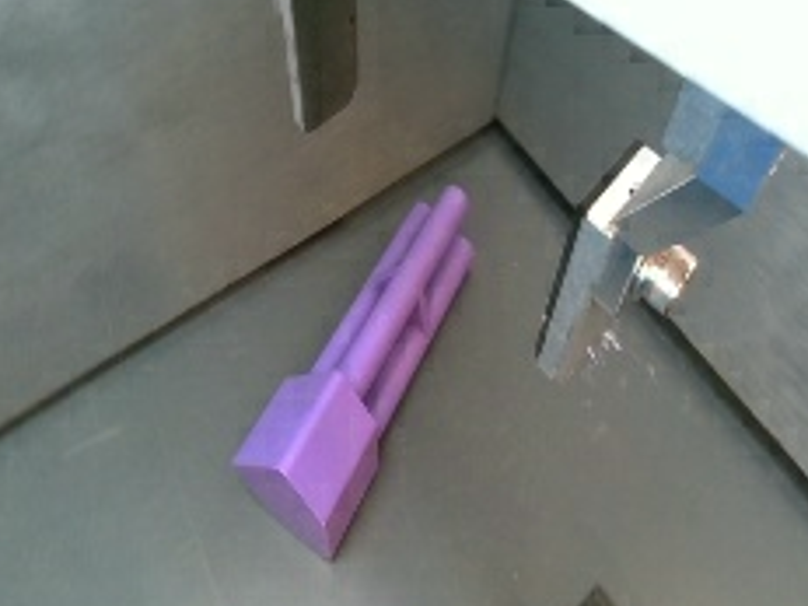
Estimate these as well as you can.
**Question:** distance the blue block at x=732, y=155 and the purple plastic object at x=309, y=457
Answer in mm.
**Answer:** approx. 168mm

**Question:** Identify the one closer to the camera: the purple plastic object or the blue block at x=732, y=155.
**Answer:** the blue block

